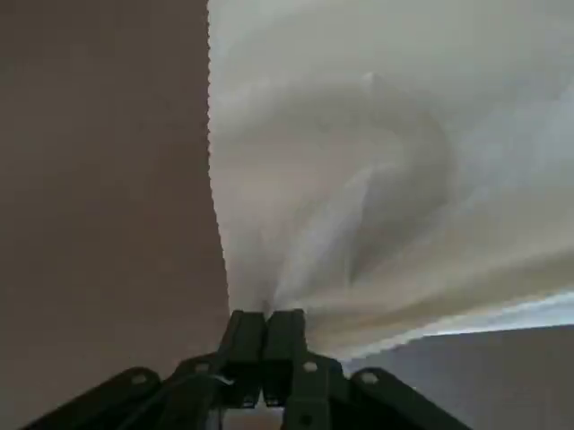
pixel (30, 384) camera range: 15 in
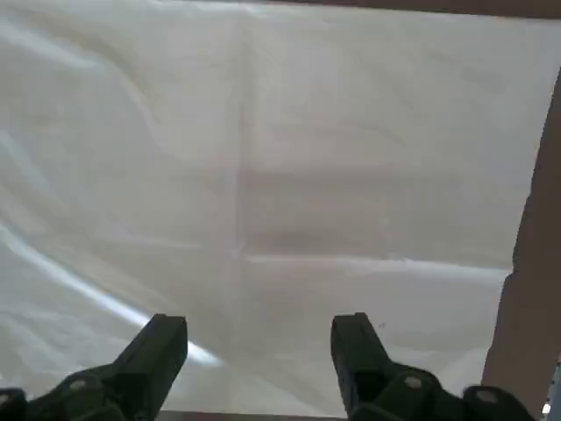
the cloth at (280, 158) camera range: 20 in
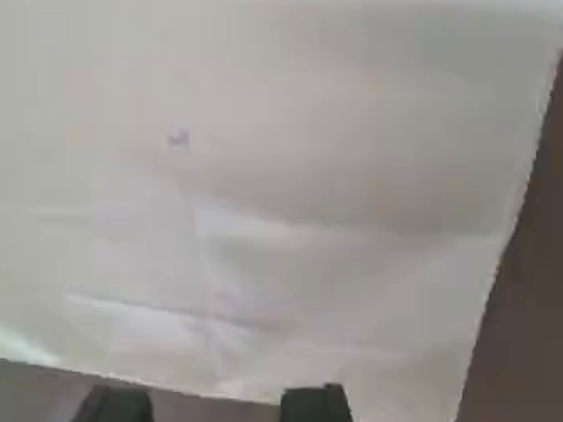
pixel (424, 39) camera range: 13 in
